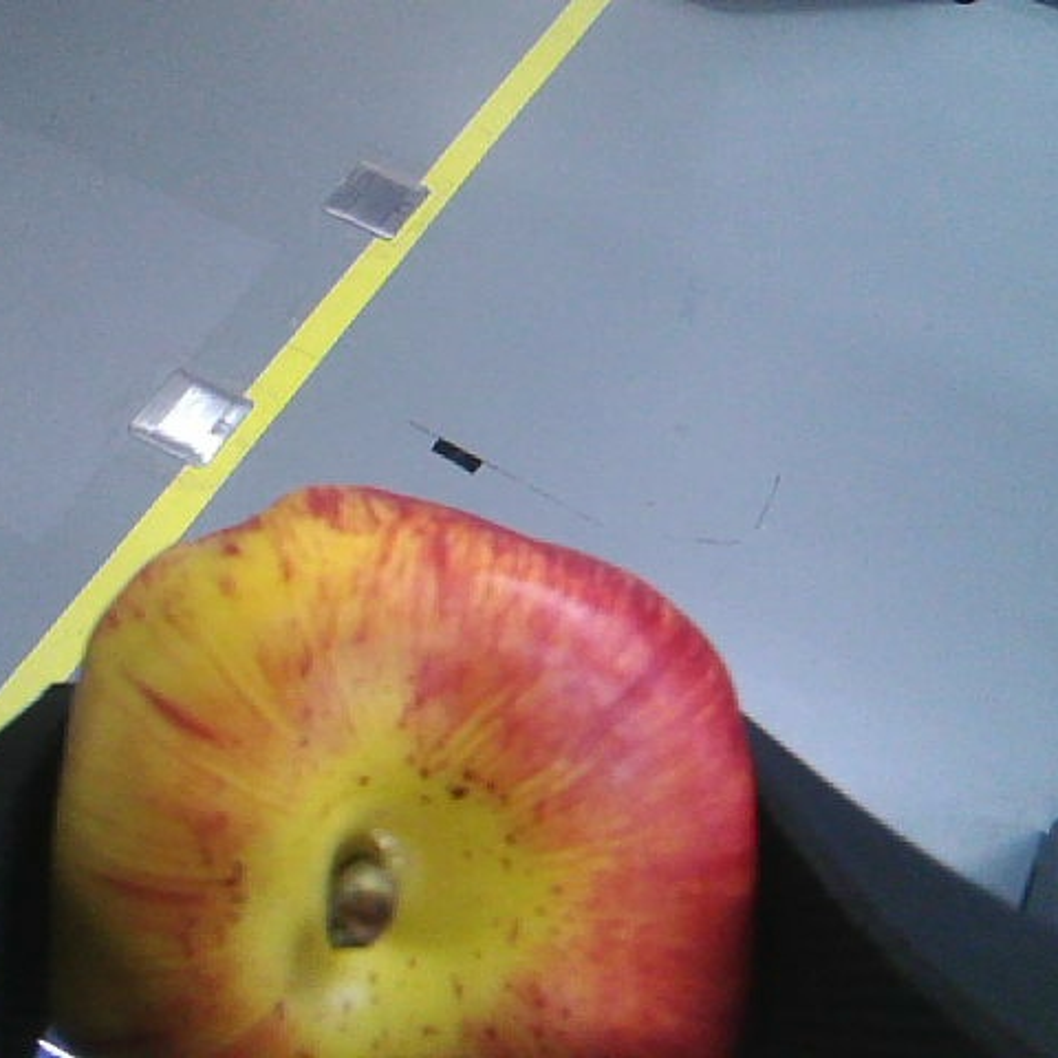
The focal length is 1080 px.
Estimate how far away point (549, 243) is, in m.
1.52
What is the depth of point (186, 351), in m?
1.43
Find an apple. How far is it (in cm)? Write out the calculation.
Pixel: (408, 783)
Edges: (62, 772), (750, 772)
Apparent size = 750 - 62 = 688 px
Real size ≈ 6.1 cm
Depth = focal length · real size / apparent size = 1080 · 6.1 / 688 = 9.6 cm
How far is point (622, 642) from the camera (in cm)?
9.8
